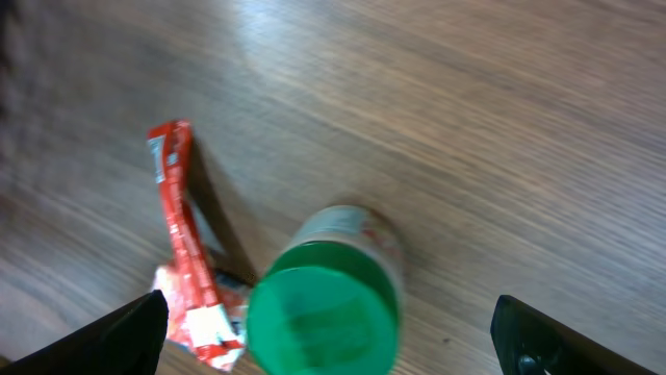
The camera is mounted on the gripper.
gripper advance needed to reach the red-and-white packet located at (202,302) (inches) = 3
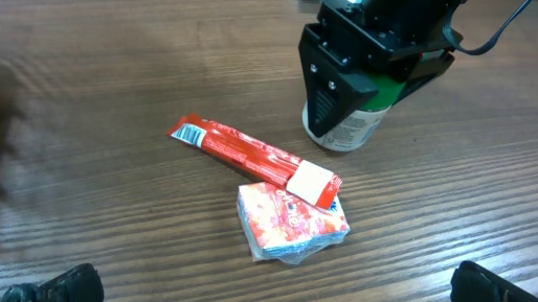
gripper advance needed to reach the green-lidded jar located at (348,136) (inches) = 8
